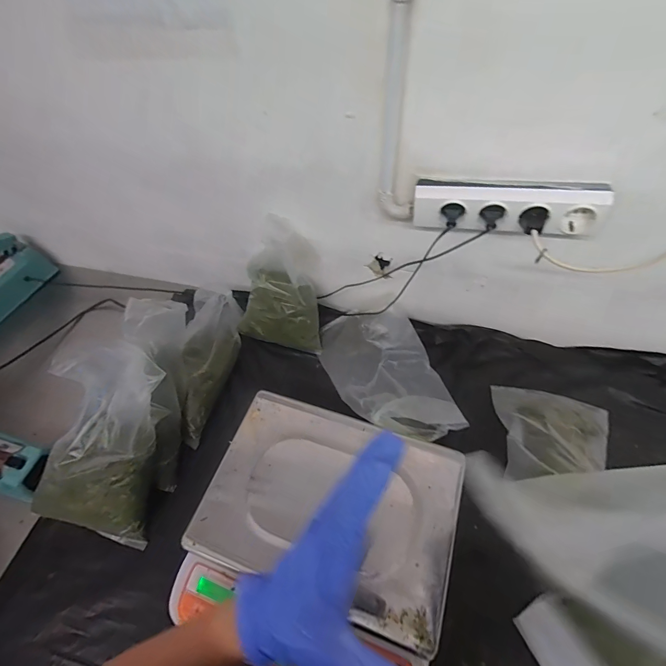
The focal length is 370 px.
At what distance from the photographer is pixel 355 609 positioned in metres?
0.41

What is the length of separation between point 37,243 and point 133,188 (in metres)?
0.30

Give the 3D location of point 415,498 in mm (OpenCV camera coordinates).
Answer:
(109, 218, 484)

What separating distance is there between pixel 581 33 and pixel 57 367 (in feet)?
2.36

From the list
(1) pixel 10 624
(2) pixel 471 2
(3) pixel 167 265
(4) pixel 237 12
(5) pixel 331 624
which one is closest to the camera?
(5) pixel 331 624

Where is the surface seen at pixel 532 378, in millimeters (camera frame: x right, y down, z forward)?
(372, 85, 685)

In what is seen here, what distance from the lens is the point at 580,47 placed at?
15.33 inches

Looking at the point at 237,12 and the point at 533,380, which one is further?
the point at 533,380

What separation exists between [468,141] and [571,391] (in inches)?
18.72

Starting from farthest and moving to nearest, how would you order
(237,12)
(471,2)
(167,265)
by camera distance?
(167,265) > (237,12) > (471,2)

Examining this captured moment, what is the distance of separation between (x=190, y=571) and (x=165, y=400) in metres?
0.24

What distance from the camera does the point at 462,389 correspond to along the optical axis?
67.6 cm

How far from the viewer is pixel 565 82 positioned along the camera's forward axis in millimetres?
414

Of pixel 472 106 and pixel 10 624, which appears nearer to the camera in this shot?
pixel 472 106

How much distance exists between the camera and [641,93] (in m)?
0.40

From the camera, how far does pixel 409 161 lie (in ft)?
1.66

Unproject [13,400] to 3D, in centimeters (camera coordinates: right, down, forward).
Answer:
(-68.9, 14.6, 79.2)

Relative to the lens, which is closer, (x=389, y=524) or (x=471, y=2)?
(x=471, y=2)

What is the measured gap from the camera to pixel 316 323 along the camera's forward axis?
73.2cm

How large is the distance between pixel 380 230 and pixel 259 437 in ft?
1.27

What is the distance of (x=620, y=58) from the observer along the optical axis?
1.264ft

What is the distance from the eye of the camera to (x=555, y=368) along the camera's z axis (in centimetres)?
69.1

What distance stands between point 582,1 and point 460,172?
0.631ft
